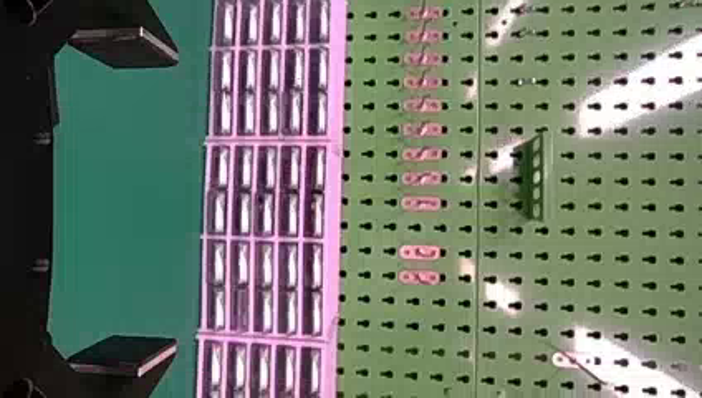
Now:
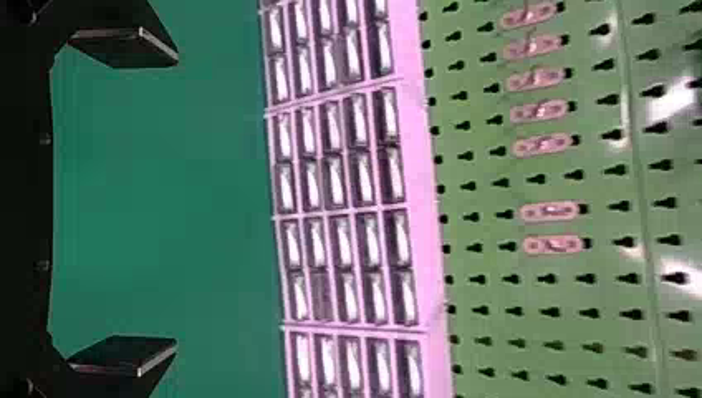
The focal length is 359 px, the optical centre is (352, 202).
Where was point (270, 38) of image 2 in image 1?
[219, 77]
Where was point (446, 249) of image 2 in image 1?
[342, 274]
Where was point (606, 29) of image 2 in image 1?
[471, 130]
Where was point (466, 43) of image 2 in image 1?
[377, 114]
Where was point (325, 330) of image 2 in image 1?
[240, 339]
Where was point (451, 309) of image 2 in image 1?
[341, 322]
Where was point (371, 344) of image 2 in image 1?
[280, 351]
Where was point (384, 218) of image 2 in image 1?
[304, 248]
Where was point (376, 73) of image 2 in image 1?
[312, 132]
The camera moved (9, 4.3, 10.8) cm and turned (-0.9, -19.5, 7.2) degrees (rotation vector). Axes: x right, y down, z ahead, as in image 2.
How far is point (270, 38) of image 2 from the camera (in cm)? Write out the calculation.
Same point in image 1: (219, 77)
Lens distortion: small
Corrected for the turn = (219, 77) rotated by (0.9, 19.5, -7.2) degrees = (332, 89)
Shift in x = 332 − 270 = 62 px
Pixels from centre = 332 − 352 = -20 px
Depth = (focal length × move right − pixels from centre × move ahead) ÷ shift = (359 × 9 − (-20) × 10.8) ÷ 62 = (3231 − (-216)) ÷ 62 = 3447 ÷ 62 = 55.6 cm
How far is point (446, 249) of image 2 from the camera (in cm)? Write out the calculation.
Same point in image 1: (342, 274)
Lens distortion: small
Corrected for the turn = (342, 274) rotated by (0.9, 19.5, -7.2) degrees = (477, 265)
Shift in x = 477 − 446 = 31 px
Pixels from centre = 477 − 352 = 125 px
Depth = (focal length × move right − pixels from centre × move ahead) ÷ shift = (359 × 9 − 125 × 10.8) ÷ 31 = (3231 − 1350) ÷ 31 = 1881 ÷ 31 = 60.7 cm
